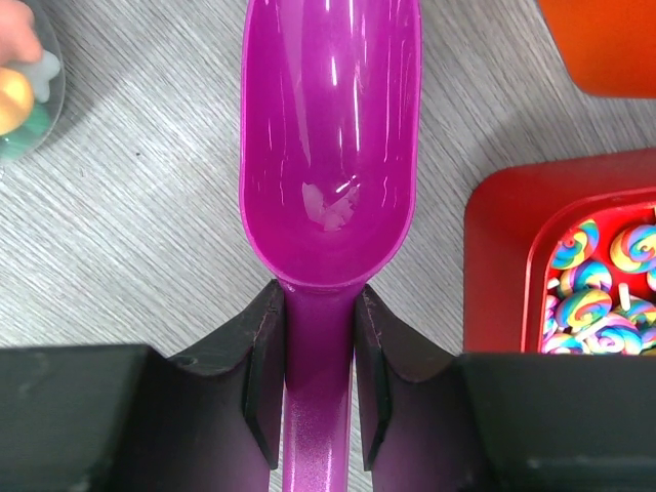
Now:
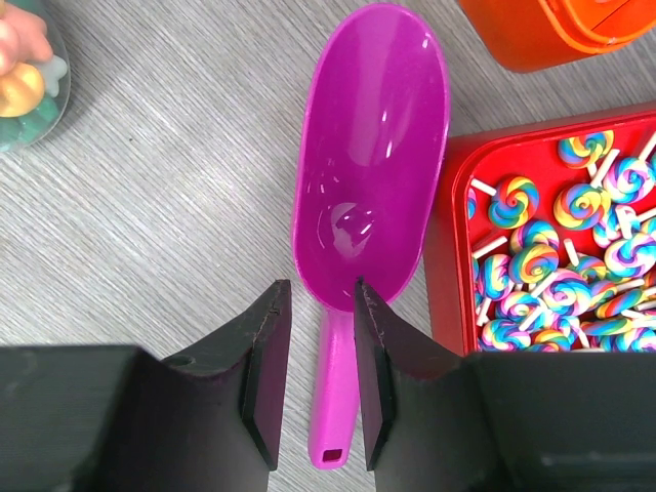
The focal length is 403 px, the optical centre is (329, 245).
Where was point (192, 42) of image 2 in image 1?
[217, 39]
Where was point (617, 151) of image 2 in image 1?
out of view
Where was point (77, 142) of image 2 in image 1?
[72, 155]
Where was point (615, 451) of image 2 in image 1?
on the gripper
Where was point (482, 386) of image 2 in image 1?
on the gripper
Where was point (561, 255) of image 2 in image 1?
[613, 299]
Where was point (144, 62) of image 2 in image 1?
[156, 60]
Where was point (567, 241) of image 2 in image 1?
[622, 286]
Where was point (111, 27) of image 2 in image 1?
[115, 14]
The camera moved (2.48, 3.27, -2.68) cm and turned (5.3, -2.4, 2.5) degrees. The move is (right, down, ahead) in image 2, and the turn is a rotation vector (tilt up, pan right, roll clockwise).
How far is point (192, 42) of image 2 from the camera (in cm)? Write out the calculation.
In image 1: (217, 39)
Lens distortion: small
Without the rotation = (217, 39) rotated by (-5.3, 2.4, -2.5) degrees = (232, 90)
Disparity in y = 90 - 42 = 48 px
Pixels from centre = 90 - 245 = -155 px
Depth = (focal length * move down - pixels from centre * move ahead) / disparity = (403 * 3.27 - (-155) * (-2.68)) / 48 = (1317.81 - 415.4) / 48 = 902.41 / 48 = 18.8 cm
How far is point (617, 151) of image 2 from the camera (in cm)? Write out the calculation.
In image 1: out of view, so can't triangulate
Depth: about 20.0 cm
